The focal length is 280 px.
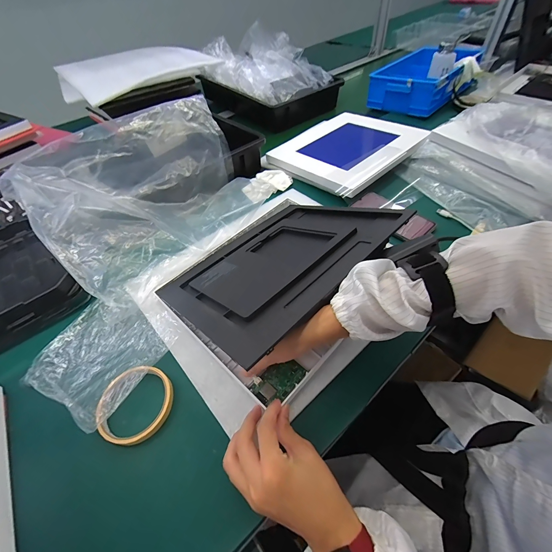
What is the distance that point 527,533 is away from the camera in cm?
27.7

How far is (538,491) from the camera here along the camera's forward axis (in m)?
0.27

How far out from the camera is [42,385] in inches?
14.24

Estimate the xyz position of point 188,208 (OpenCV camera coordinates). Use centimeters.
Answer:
(-17.2, -13.2, 55.0)

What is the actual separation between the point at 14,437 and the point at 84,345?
0.12 metres

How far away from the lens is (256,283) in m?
0.35

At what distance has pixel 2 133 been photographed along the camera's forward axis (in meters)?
0.67

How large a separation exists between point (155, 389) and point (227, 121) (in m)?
0.60

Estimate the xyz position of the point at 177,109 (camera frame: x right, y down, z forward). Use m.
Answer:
(-0.176, -0.296, 0.500)

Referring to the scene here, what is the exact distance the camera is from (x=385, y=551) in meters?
0.24

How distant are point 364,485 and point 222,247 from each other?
45.3 centimetres

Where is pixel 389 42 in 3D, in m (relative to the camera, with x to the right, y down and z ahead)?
(0.452, -0.931, 1.120)

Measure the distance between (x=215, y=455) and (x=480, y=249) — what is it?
33.5 cm

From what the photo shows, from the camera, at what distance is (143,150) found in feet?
1.65

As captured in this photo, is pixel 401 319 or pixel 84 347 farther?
pixel 84 347

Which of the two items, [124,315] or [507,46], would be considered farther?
[507,46]

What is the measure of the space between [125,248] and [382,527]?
45.7 cm

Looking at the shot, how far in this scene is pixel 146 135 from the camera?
1.639ft

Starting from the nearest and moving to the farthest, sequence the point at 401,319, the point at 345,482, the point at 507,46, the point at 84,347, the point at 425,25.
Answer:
1. the point at 401,319
2. the point at 84,347
3. the point at 345,482
4. the point at 507,46
5. the point at 425,25

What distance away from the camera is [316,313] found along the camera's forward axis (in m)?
0.29

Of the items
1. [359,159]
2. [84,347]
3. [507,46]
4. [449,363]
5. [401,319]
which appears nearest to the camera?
[401,319]

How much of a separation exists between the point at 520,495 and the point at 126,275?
54.8 cm

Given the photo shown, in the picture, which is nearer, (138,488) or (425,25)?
(138,488)
